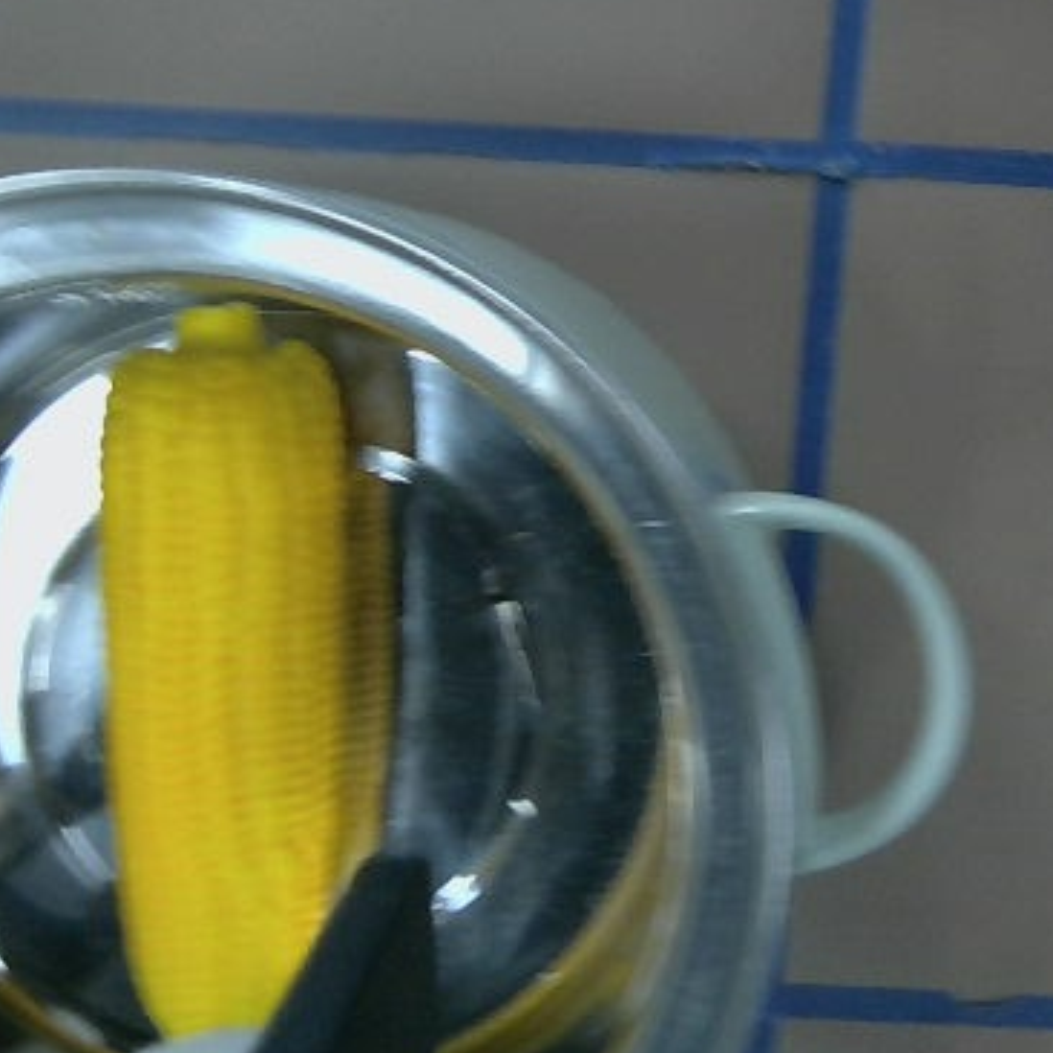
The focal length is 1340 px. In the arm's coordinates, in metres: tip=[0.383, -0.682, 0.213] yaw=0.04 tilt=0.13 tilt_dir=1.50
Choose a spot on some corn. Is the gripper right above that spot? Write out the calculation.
Corn: at (248, 666)
Spot straight below the gripper: (796, 733)
Offset right in the picture ~ -0.115 m
Offset up in the picture ~ 0.007 m
Picture right, in the arm's axes = (cos(yaw), sin(yaw)) = (cos(0.04), sin(0.04)) = (0.999, 0.040)
Picture up, in the arm's axes = (-sin(yaw), cos(yaw)) = (-0.040, 0.999)
Move = offset right * picture right + offset up * picture up = -0.115 * (0.999, 0.040) + 0.007 * (-0.040, 0.999) = (-0.115, 0.002) m
Target = tip + move = (0.383, -0.682) + (-0.115, 0.002) = (0.268, -0.680) m
Length of the move = sqrt((-0.115)**2 + 0.002**2) = 0.115 m
Lined up (within 0.02 m)? 0.115 >= 0.02, so no
